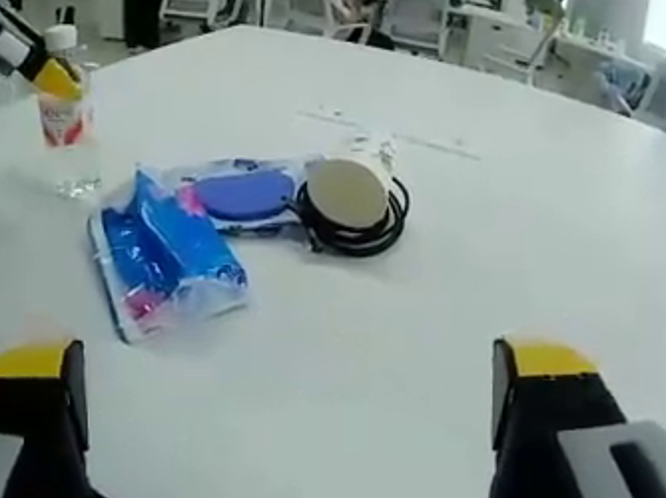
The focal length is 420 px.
<question>is there a packet here
(Y/N)</question>
<answer>Y.</answer>
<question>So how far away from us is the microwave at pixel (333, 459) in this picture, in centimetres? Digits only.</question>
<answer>No microwave in this image.</answer>
